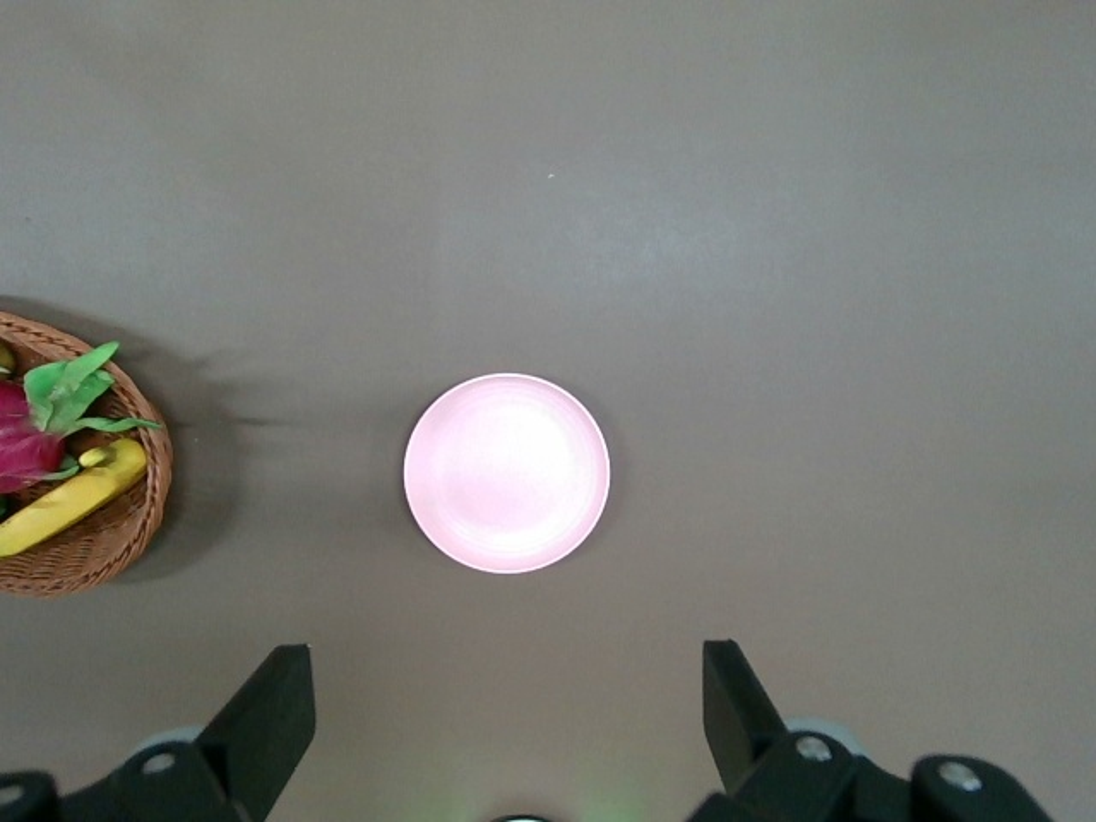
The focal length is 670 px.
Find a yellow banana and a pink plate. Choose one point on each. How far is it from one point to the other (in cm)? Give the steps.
Yellow banana: pixel (69, 497), depth ≈ 57.7 cm
Pink plate: pixel (506, 475), depth ≈ 64.9 cm
Gap across the image ≈ 38.0 cm
Depth gap = 64.9 − 57.7 = 7.2 cm
Total distance = √(gap across the image² + depth gap²) = √(38.0² + 7.2²) = 38.7 cm
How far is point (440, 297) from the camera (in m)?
0.630
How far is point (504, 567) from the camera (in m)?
0.650
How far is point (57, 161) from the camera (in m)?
0.598
